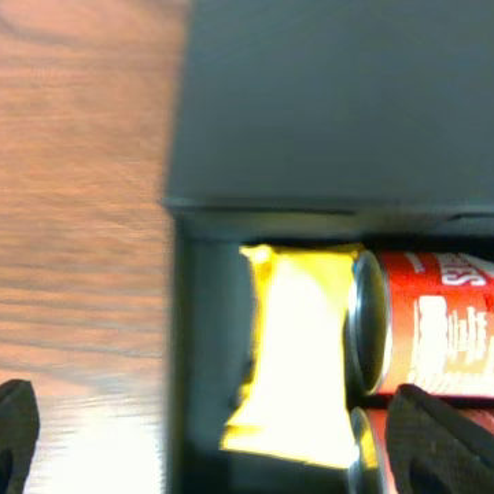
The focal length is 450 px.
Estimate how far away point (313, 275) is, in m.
0.225
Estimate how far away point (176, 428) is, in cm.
24.8
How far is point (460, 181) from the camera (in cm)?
18.0
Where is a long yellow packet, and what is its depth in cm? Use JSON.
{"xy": [286, 424], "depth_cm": 22.1}
